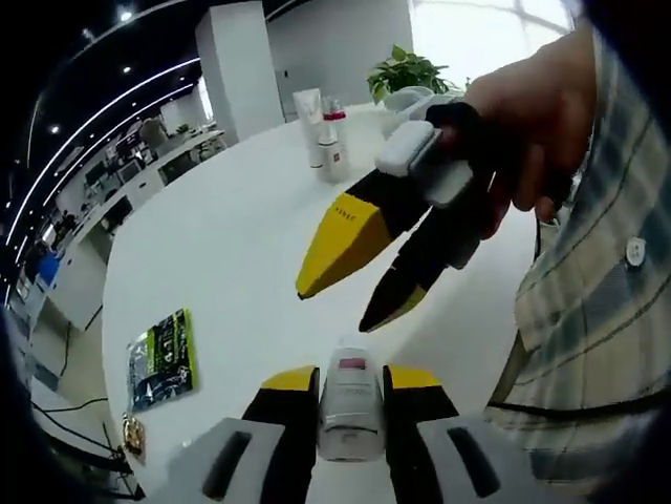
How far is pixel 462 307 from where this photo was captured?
0.667 feet

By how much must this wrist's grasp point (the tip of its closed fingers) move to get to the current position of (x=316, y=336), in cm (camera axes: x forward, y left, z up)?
(8.0, 2.6, -1.6)

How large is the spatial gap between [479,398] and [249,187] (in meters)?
0.55

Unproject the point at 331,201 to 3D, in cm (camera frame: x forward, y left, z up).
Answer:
(36.0, 2.3, 10.9)

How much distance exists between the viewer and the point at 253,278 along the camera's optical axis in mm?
264

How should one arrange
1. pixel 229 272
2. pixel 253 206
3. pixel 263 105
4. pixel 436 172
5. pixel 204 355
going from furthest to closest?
1. pixel 263 105
2. pixel 253 206
3. pixel 229 272
4. pixel 204 355
5. pixel 436 172

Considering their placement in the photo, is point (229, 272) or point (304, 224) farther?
point (304, 224)

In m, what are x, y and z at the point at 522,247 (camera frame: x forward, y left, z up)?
(0.244, -0.255, 0.028)

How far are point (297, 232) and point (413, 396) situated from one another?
10.92 inches

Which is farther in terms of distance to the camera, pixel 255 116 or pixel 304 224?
pixel 255 116

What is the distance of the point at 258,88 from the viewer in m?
1.88

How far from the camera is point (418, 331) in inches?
7.66

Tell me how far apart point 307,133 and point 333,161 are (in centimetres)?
7.1

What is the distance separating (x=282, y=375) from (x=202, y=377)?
0.532 feet

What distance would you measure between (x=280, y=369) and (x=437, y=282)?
184 millimetres

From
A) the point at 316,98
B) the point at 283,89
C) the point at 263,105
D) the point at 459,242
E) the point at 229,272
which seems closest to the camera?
the point at 459,242

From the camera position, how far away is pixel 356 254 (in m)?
0.10

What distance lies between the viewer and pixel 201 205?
44.5 cm

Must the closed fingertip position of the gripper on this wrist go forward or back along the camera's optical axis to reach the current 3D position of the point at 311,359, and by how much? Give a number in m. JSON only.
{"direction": "forward", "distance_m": 0.065}

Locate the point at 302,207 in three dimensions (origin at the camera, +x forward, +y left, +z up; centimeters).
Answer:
(35.8, 7.2, 9.9)

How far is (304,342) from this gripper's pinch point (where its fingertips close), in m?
0.09

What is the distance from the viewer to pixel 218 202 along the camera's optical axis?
434mm

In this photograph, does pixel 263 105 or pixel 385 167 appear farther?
pixel 263 105

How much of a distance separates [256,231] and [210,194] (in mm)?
289

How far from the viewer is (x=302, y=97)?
0.946 feet

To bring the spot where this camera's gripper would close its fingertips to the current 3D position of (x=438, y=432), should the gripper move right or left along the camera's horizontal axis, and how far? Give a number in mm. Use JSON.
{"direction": "right", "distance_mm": 31}

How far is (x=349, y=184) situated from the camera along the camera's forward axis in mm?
394
